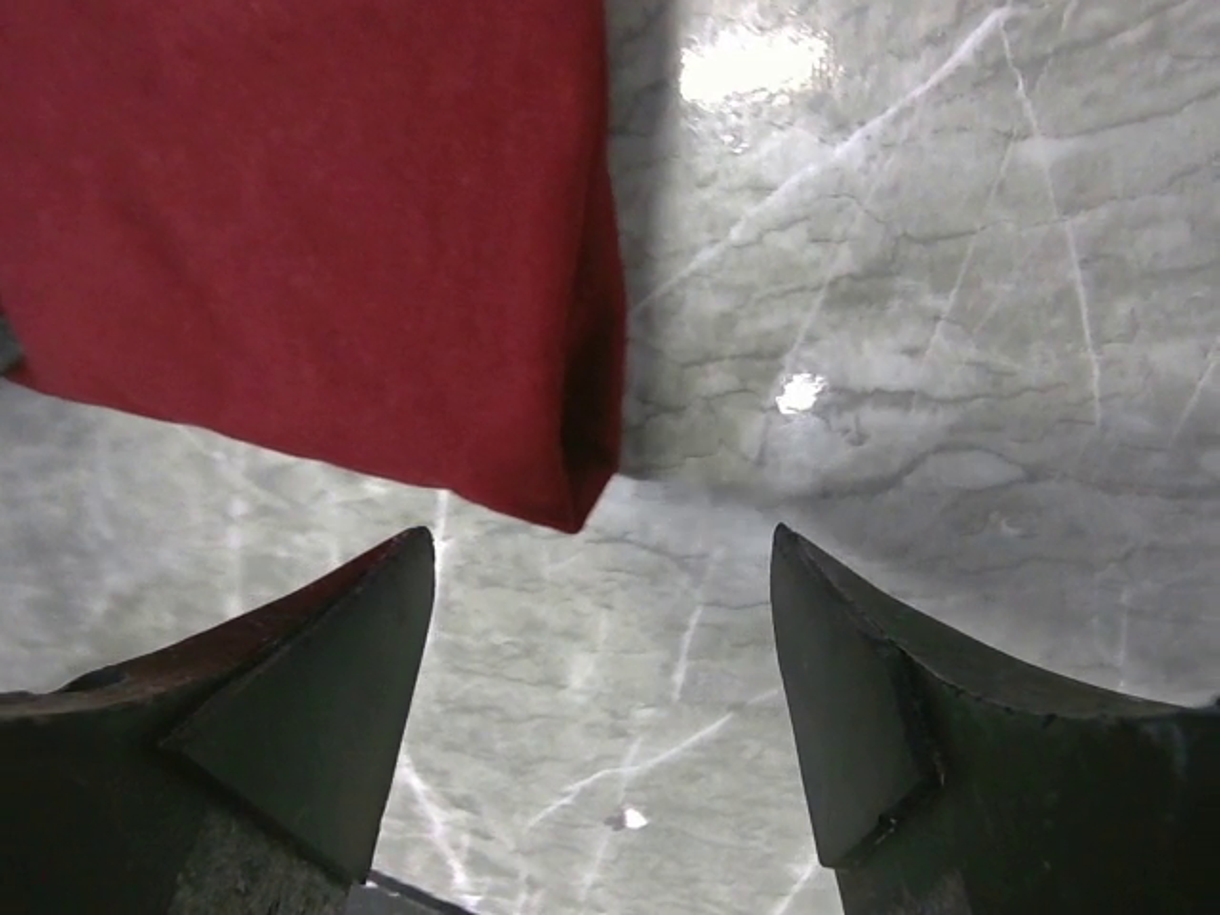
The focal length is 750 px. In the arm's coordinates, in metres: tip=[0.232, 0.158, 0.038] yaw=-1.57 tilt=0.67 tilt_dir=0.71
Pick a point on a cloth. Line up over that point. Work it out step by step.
Cloth: at (307, 227)
Going straight down, the gripper lands at: (660, 493)
Gap right in the picture: about -0.080 m
Gap up in the picture: about 0.058 m
Picture right, in the arm's axes = (cos(yaw), sin(yaw)) = (cos(-1.57), sin(-1.57)) = (0.001, -1.000)
Picture up, in the arm's axes = (-sin(yaw), cos(yaw)) = (1.000, 0.001)
Move = gap right * picture right + gap up * picture up = -0.080 * (0.001, -1.000) + 0.058 * (1.000, 0.001) = (0.058, 0.080) m
Goal = tip + move = (0.232, 0.158) + (0.058, 0.080) = (0.290, 0.238) m
Distance to move = sqrt(0.058^2 + 0.080^2) = 0.099 m
Lined up to begin with (within 0.02 m)? 0.099 >= 0.02, so no
